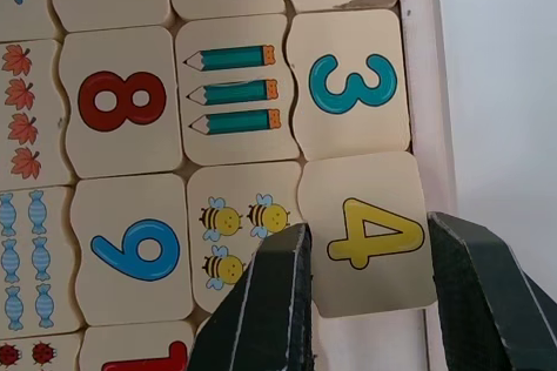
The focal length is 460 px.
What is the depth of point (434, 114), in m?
0.113
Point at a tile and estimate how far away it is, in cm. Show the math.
Position in the image: (233, 69)
Edge pixels: (231, 19), (242, 163)
Size in the image = √((242 − 231)² + (163 − 19)²) = 144 px
True size ≈ 3.5 cm
Depth = focal length × true size ÷ size in the image = 460 × 3.5 ÷ 144 = 11.2 cm
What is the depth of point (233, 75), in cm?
11.0
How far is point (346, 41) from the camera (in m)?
0.111
